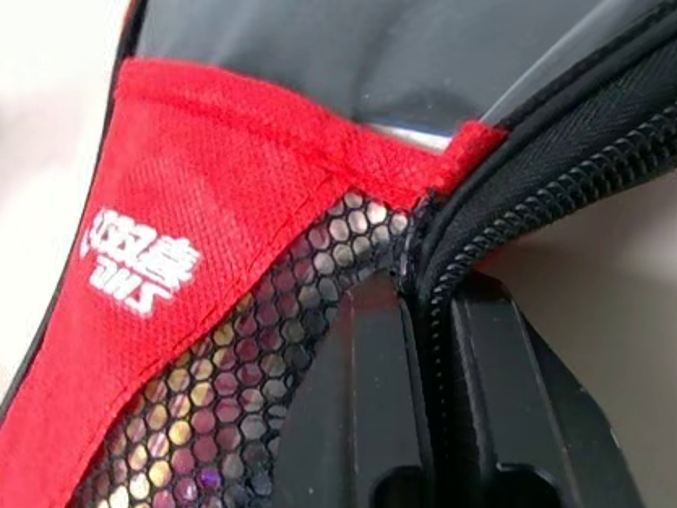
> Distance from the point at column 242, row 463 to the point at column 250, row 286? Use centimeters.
2.7 cm.
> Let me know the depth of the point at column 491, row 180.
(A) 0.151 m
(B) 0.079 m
(B) 0.079 m
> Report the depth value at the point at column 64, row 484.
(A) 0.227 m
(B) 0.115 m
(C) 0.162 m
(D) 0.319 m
(B) 0.115 m
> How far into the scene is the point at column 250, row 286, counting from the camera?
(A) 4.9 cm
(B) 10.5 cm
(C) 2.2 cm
(B) 10.5 cm
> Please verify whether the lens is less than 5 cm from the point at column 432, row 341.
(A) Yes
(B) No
(B) No
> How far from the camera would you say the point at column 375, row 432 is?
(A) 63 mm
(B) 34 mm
(A) 63 mm
